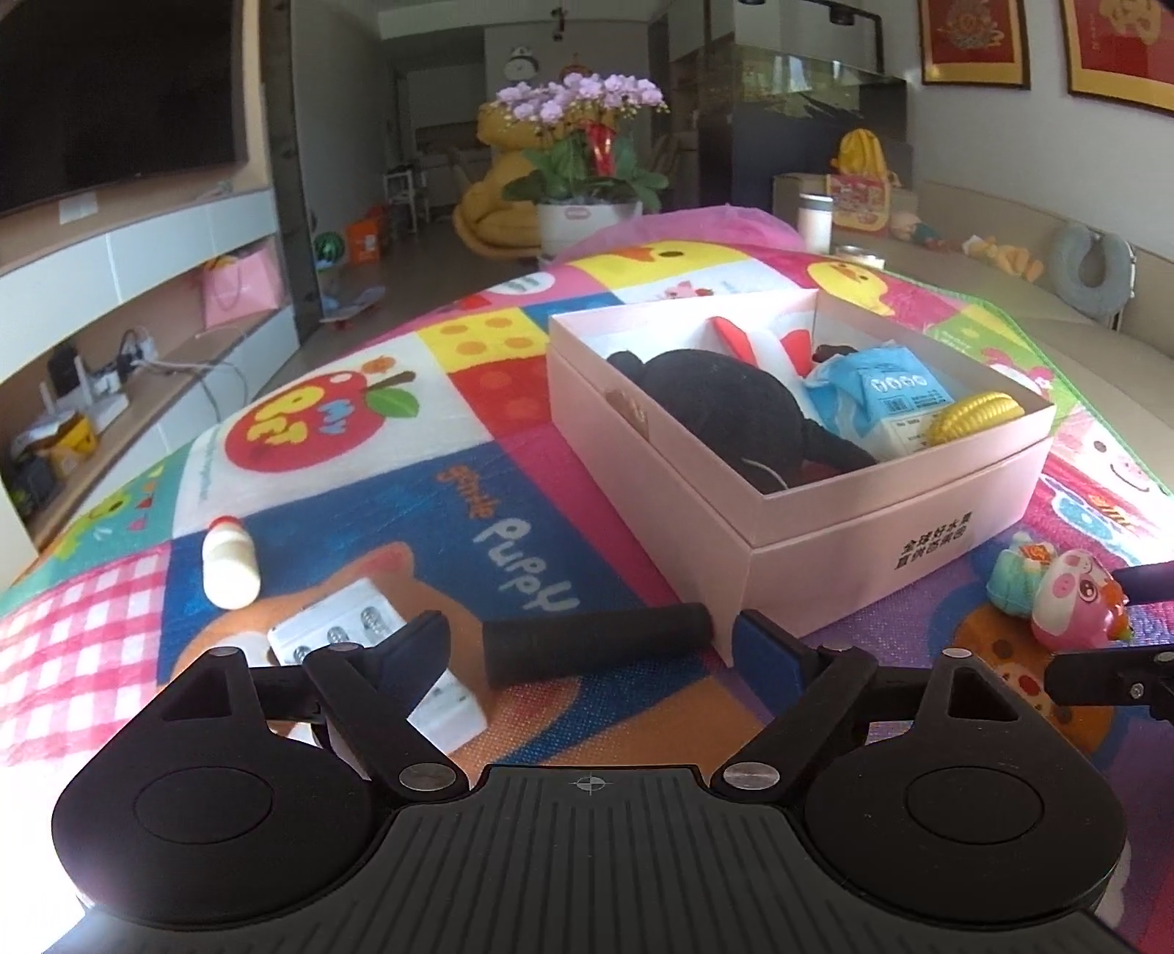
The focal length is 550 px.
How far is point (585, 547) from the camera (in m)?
0.23
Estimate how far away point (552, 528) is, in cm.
24.5
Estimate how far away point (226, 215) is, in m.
1.44
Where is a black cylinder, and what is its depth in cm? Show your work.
Position in the image: (598, 642)
Edge pixels: (484, 656), (712, 627)
Size in the image = √((712 - 484)² + (656 - 627)²) = 230 px
Actual size ≈ 7.5 cm
Depth = focal length · actual size / size in the image = 550 · 7.5 / 230 = 17.9 cm
